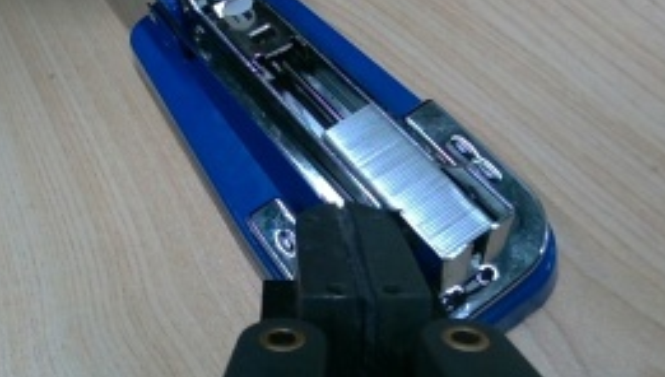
Report the depth value at pixel (597, 360).
(A) 56 millimeters (B) 117 millimeters (C) 240 millimeters
Answer: (B)
How far is the staples at (406, 182) from me, looking through this camera?
(A) 153 millimeters (B) 219 millimeters (C) 75 millimeters (D) 107 millimeters
Answer: (D)
How far apart are pixel (42, 263) and the staples at (406, 182) in real space, point to point?
(A) 1012 millimeters (B) 466 millimeters (C) 214 millimeters (D) 99 millimeters
Answer: (D)
How far is pixel (98, 49) from me, looking through this camera?
(A) 181 millimeters (B) 58 millimeters (C) 320 millimeters (D) 102 millimeters
Answer: (A)
